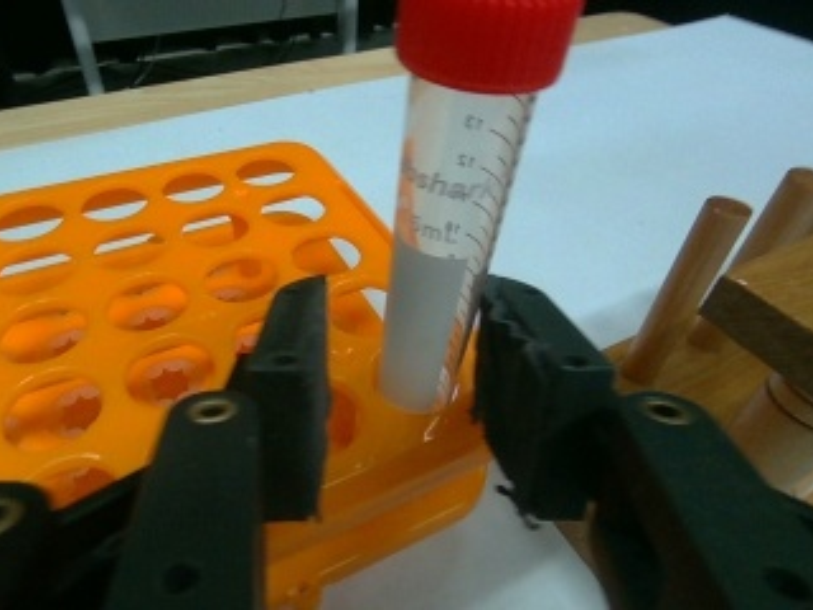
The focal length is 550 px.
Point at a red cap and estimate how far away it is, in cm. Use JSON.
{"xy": [478, 44], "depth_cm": 6.2}
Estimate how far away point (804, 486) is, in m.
0.097
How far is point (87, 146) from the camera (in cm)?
27.4
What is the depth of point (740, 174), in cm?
27.9
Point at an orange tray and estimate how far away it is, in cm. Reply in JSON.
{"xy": [29, 311], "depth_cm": 12.4}
